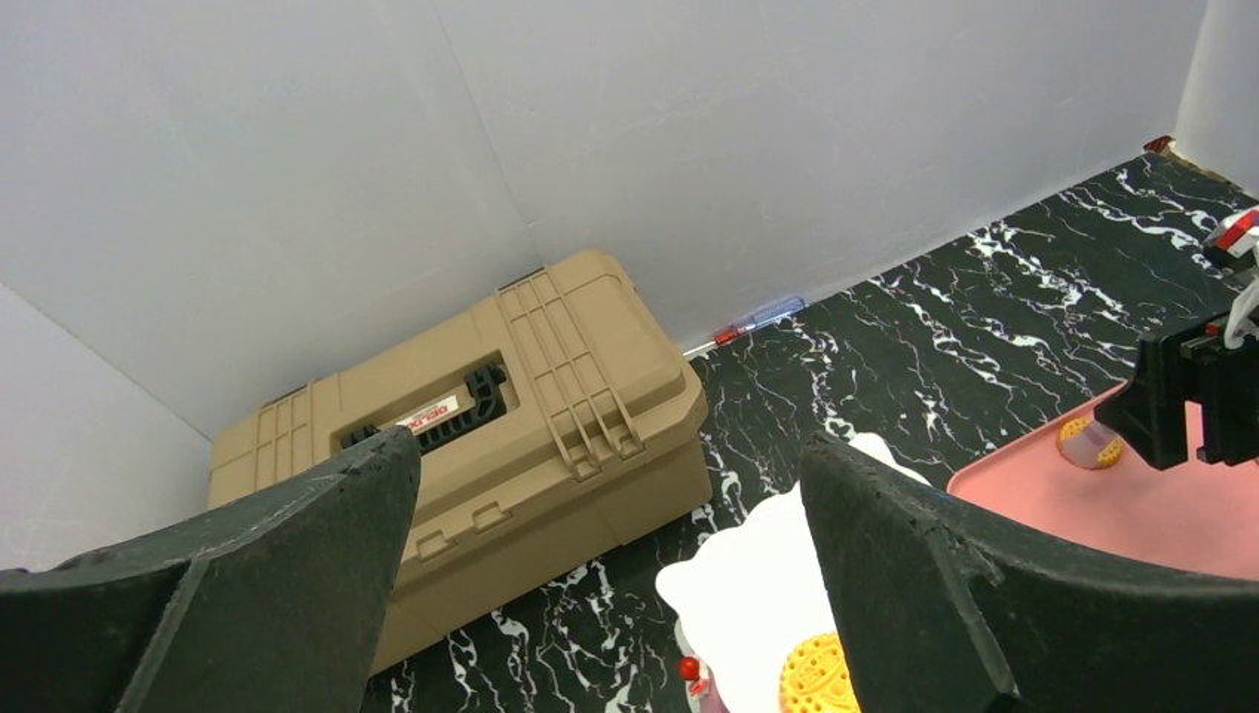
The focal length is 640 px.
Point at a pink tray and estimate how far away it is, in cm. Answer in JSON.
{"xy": [1173, 516], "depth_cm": 52.0}
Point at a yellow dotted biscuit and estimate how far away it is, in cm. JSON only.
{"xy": [815, 687], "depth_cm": 28.3}
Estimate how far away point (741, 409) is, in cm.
72.4
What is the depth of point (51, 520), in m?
0.471
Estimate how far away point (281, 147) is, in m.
0.549
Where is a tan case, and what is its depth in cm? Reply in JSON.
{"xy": [557, 482], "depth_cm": 49.9}
